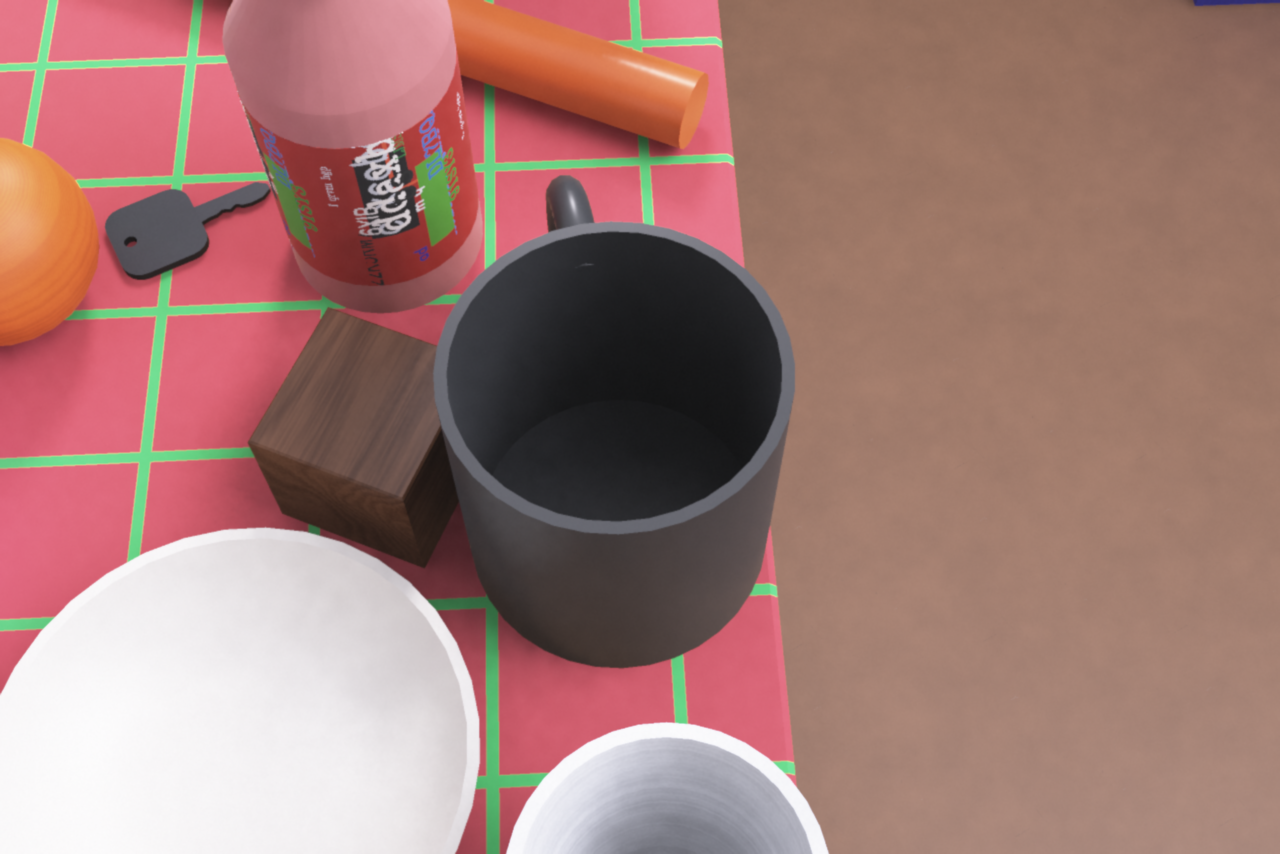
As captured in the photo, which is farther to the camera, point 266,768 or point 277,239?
point 277,239

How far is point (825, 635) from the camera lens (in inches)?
55.21

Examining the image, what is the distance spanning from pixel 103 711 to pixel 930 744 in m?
1.06

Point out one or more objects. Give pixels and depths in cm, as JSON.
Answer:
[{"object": "key", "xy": [170, 228], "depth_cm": 46.7}, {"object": "mug", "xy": [617, 431], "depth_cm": 43.3}]

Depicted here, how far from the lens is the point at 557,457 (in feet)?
1.41

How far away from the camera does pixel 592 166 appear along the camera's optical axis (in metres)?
0.48

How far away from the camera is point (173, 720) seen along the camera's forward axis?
0.39 metres

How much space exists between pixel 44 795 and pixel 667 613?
160mm

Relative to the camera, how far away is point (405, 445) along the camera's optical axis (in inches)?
15.16

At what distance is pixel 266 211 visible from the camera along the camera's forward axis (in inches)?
18.66

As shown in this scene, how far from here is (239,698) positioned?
395 millimetres

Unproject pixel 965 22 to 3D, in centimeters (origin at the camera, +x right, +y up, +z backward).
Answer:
(37.8, 46.9, -175.8)

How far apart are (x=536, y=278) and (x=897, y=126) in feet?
4.53

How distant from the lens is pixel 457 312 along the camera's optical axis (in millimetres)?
354

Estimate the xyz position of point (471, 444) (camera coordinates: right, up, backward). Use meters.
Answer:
(-0.044, -0.005, -0.393)

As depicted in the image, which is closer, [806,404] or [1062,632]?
[1062,632]

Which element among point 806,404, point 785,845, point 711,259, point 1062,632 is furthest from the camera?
point 806,404

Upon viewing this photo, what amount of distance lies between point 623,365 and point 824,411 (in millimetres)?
1110
